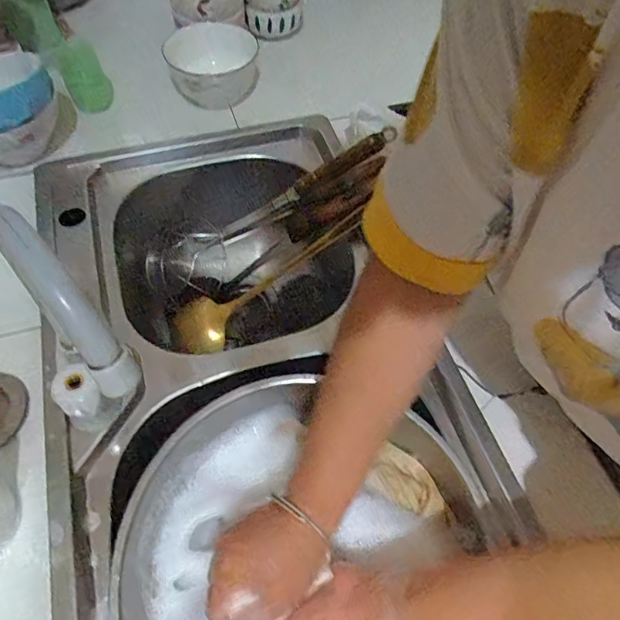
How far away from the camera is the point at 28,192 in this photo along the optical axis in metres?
0.651

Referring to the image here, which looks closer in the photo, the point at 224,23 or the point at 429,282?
the point at 429,282

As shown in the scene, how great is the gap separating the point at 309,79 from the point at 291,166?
0.355 metres

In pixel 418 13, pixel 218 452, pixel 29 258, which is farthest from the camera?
pixel 418 13

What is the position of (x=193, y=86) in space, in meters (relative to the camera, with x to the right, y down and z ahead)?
(-0.156, -0.298, 0.641)

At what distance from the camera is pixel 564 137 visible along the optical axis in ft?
0.766

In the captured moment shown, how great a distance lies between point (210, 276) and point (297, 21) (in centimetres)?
45.4

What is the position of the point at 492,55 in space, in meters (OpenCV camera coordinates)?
(0.090, -0.125, 0.237)

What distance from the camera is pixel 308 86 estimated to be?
933 mm

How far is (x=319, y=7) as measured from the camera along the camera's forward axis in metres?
0.850

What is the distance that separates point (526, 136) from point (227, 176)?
0.472 metres

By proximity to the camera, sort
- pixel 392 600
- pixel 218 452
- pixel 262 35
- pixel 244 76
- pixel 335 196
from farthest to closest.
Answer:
pixel 262 35, pixel 244 76, pixel 335 196, pixel 218 452, pixel 392 600

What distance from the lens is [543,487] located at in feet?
1.417

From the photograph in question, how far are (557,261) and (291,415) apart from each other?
333 millimetres

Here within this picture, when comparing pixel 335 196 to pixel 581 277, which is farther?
pixel 335 196

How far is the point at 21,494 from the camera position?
0.419 m

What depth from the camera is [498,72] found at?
0.239 meters

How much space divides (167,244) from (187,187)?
0.081 metres

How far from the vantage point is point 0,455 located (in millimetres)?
429

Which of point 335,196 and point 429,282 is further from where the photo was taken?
point 335,196

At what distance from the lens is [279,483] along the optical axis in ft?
1.647

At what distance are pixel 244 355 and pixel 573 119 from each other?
36.9cm

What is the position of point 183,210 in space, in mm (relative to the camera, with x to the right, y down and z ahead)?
(-170, -133, 646)
